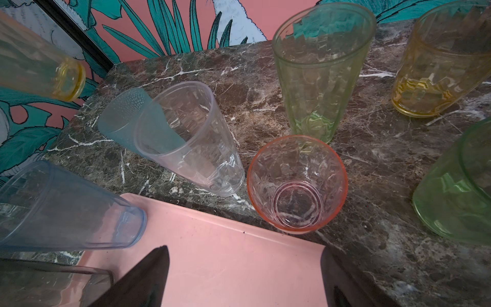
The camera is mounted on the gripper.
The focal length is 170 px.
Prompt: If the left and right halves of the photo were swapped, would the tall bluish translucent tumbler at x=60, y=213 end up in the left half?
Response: No.

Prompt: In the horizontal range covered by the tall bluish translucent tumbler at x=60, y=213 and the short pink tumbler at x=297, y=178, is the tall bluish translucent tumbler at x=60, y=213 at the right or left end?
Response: Left.

